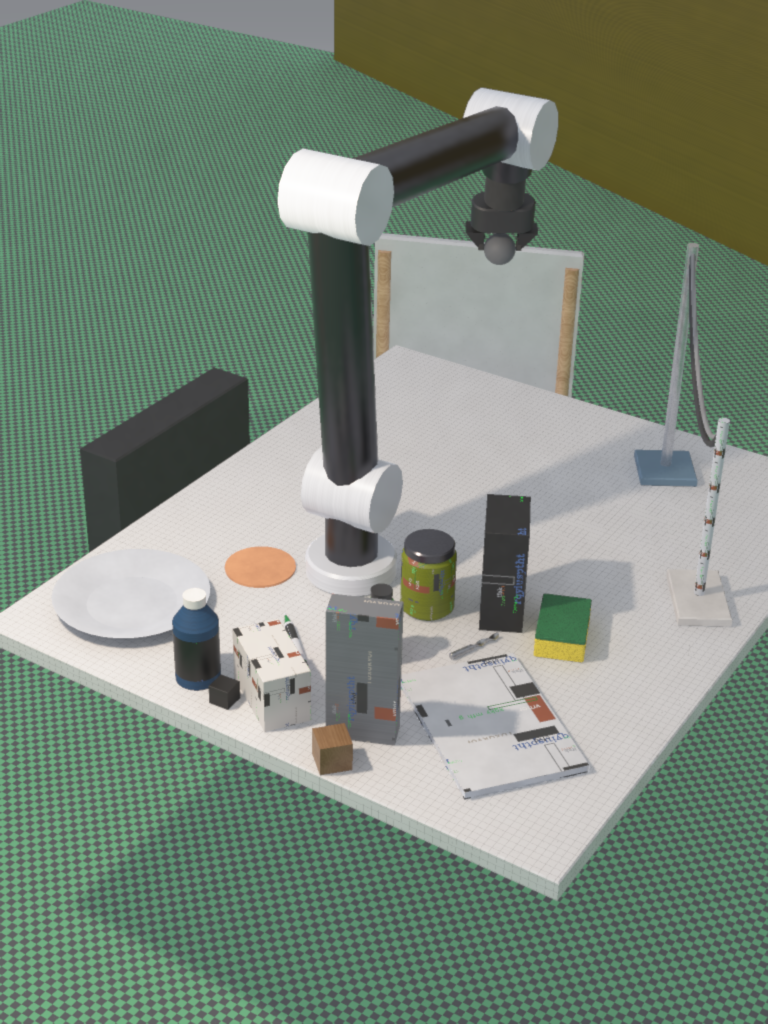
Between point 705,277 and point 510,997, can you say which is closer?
point 510,997

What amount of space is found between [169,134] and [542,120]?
417.1 cm

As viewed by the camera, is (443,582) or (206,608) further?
(443,582)

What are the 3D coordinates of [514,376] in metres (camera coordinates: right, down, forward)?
(0.271, -0.281, 3.462)

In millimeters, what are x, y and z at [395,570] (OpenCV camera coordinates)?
(17, 85, 2435)

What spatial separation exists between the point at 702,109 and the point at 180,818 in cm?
331.2

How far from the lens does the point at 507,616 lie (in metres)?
2.32

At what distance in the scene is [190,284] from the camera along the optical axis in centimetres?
519.3

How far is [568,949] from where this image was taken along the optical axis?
287.2cm

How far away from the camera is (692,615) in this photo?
2.35 metres

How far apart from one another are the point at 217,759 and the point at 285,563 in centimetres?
92.9

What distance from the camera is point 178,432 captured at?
12.039ft

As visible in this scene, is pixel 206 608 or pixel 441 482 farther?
pixel 441 482

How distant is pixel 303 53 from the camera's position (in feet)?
23.92

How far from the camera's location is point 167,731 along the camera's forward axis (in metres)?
3.35

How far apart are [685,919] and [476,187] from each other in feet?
11.67

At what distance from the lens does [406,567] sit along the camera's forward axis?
91.38 inches
